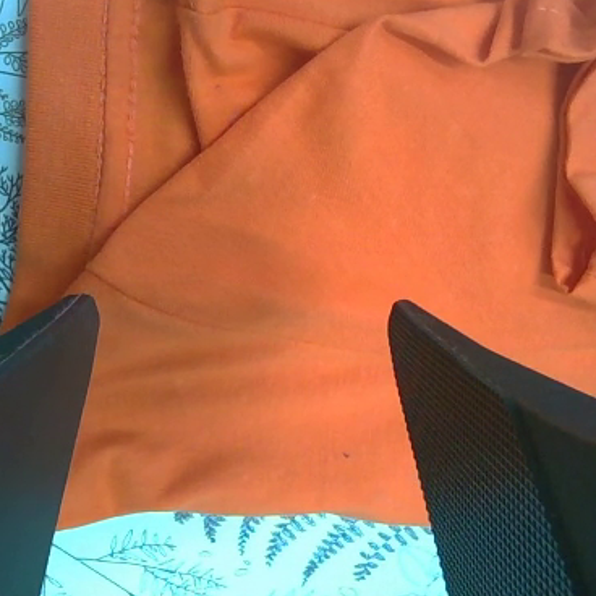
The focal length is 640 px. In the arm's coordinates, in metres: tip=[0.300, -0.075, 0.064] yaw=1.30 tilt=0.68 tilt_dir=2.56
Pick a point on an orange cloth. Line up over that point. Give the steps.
Orange cloth: at (347, 78)
Where the gripper would land: (210, 273)
Gap right in the picture ≈ 0.036 m
Gap up in the picture ≈ 0.054 m
Picture right, in the arm's axes = (cos(yaw), sin(yaw)) = (cos(1.30), sin(1.30)) = (0.267, 0.964)
Picture up, in the arm's axes = (-sin(yaw), cos(yaw)) = (-0.964, 0.267)
Move = gap right × picture right + gap up × picture up = 0.036 × (0.267, 0.964) + 0.054 × (-0.964, 0.267) = (-0.042, 0.049) m
Target = tip + move = (0.300, -0.075) + (-0.042, 0.049) = (0.258, -0.026) m
Length of the move = √((-0.042)² + 0.049²) = 0.065 m
Lined up before the move (within 0.02 m)? 0.065 ≥ 0.02, so no
